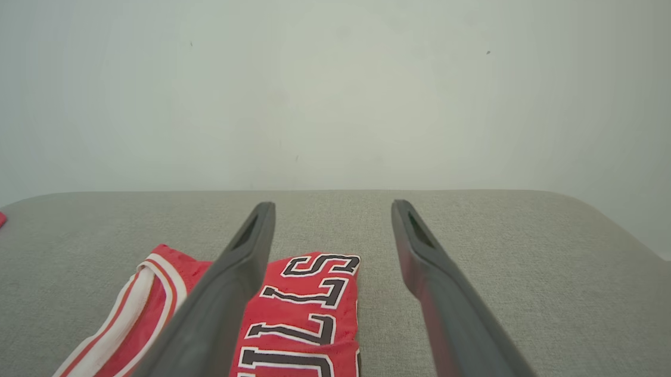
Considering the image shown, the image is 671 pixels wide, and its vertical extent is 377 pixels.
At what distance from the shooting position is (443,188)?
0.639 m

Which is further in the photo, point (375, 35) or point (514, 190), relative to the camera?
point (375, 35)

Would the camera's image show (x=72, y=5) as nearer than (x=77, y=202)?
No

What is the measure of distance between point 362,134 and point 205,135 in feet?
1.143

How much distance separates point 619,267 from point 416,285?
0.340 meters

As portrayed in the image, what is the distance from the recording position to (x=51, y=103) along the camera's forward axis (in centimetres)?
67.1

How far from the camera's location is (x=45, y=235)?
388 mm

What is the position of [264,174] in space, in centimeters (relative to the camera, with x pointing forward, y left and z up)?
(67.7, 16.4, 3.4)

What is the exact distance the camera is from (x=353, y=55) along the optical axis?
1.821 feet

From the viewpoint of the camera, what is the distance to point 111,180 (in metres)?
0.734

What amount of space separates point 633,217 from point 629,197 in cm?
5.7

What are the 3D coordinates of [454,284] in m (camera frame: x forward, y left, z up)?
(0.071, -0.030, -0.024)

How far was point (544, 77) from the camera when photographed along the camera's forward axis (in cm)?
52.7

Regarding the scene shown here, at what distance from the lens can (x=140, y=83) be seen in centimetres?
62.5

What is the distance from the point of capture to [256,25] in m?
0.555

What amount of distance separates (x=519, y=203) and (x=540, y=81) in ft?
0.899

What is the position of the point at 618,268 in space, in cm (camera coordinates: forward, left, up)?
(28.0, -29.3, -8.3)

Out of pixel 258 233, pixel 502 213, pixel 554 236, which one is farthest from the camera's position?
pixel 502 213

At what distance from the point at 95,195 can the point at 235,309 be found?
0.614 metres

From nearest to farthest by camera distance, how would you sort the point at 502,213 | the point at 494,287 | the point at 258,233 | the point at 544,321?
1. the point at 258,233
2. the point at 544,321
3. the point at 494,287
4. the point at 502,213

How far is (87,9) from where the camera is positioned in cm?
57.8

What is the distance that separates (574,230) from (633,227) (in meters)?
0.477

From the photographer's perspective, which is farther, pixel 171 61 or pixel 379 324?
pixel 171 61
